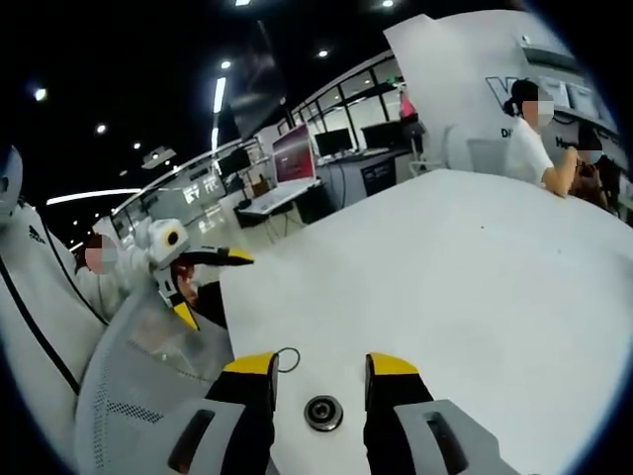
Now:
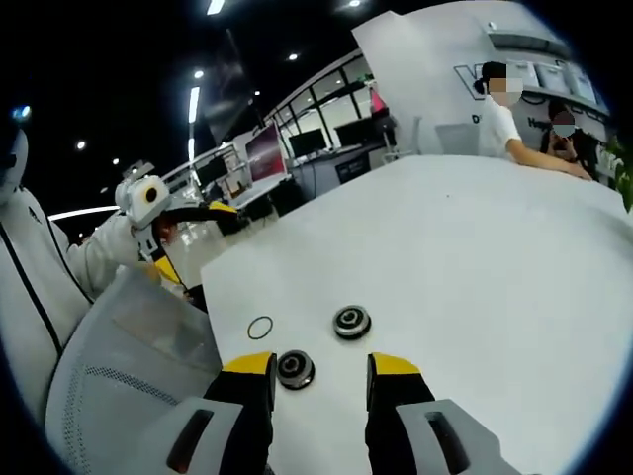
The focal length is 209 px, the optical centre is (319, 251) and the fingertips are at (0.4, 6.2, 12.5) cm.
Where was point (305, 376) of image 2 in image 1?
[334, 423]
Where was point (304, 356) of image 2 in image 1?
[333, 402]
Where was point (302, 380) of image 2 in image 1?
[330, 425]
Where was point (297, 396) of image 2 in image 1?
[323, 437]
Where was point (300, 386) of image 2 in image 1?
[327, 429]
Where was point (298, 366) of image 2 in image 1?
[328, 413]
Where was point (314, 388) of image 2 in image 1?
[341, 432]
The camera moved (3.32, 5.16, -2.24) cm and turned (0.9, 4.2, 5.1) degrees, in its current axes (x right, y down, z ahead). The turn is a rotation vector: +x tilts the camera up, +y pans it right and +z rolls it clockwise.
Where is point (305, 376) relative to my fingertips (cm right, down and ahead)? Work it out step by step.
Match in image 1: (334, 423)
Lens distortion: too large to triangulate
Depth by eye ~ 18.1 cm
Right of the camera ~ -1.4 cm
Down from the camera ~ 12.4 cm
Offset = (right, down, depth) - fingertips = (-1.4, 12.4, 18.1) - (0.4, 6.2, 12.5) = (-1.8, 6.2, 5.6) cm
Between the fingers? no
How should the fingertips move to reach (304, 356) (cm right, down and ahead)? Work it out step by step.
Match in image 1: (333, 402)
Lens distortion: too large to triangulate
Depth by eye ~ 20.1 cm
Right of the camera ~ -1.6 cm
Down from the camera ~ 11.1 cm
Offset = (right, down, depth) - fingertips = (-1.6, 11.1, 20.1) - (0.4, 6.2, 12.5) = (-2.0, 4.9, 7.6) cm
Between the fingers? no
